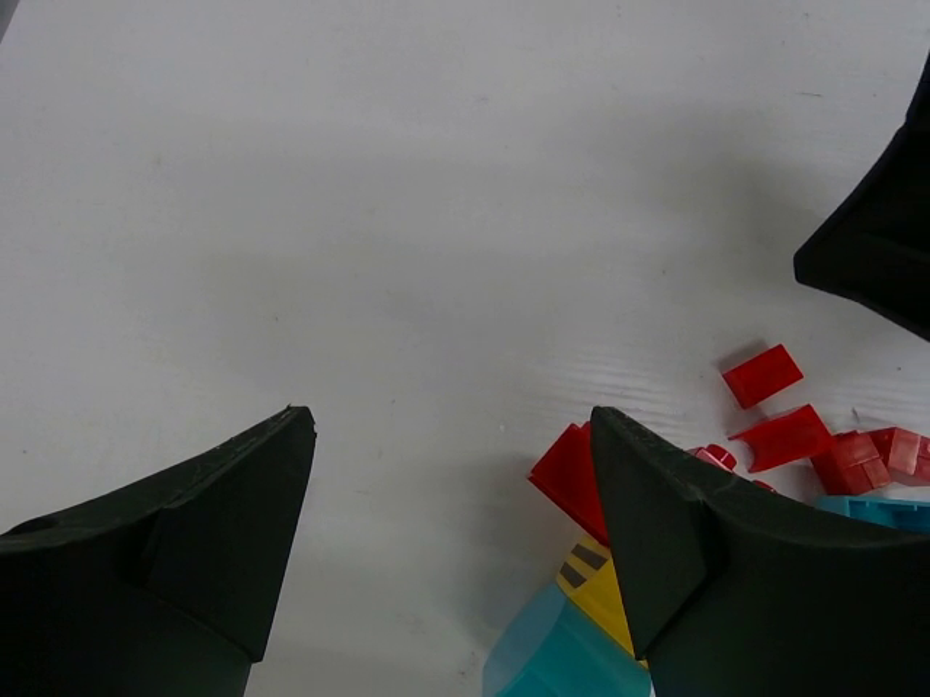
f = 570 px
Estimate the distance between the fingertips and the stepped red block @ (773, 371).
142 millimeters
